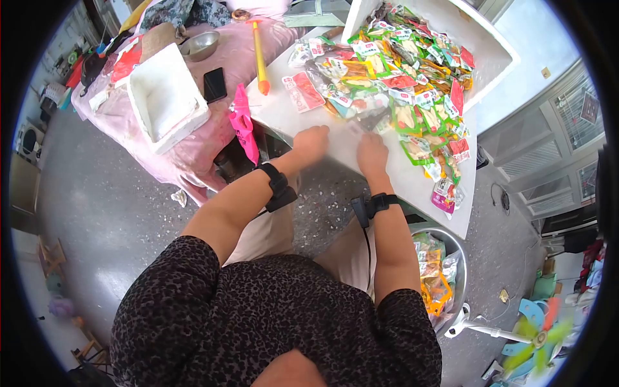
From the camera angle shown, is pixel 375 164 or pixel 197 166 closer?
pixel 375 164

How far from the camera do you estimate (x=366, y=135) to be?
0.440m

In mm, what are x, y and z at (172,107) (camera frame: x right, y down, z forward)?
(-423, -265, 455)

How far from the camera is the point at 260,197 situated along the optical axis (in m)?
0.341

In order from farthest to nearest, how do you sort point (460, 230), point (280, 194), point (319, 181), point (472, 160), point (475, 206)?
1. point (475, 206)
2. point (319, 181)
3. point (472, 160)
4. point (460, 230)
5. point (280, 194)

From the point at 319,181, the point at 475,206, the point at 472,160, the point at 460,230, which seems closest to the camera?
the point at 460,230

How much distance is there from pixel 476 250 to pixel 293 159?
1464 millimetres

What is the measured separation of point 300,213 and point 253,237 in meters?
0.483

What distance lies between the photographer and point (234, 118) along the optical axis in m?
0.484

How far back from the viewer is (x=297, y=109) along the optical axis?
0.485 meters

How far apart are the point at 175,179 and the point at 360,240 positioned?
0.560 m

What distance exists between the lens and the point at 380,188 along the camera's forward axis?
0.405m

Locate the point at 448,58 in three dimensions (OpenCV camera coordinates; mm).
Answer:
(501, -489, 451)

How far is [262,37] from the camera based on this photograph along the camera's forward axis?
59.0cm

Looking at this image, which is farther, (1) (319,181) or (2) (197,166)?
(1) (319,181)

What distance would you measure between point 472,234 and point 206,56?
6.042 feet

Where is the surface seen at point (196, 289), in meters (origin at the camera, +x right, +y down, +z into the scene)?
(-0.112, 0.094, 0.154)

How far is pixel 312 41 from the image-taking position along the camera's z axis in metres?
0.523

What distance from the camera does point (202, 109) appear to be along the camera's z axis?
0.457 m

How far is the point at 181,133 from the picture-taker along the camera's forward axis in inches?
18.04

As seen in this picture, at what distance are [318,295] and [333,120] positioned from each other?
397 mm

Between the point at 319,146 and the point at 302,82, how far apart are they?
240mm

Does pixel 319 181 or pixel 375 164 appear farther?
pixel 319 181
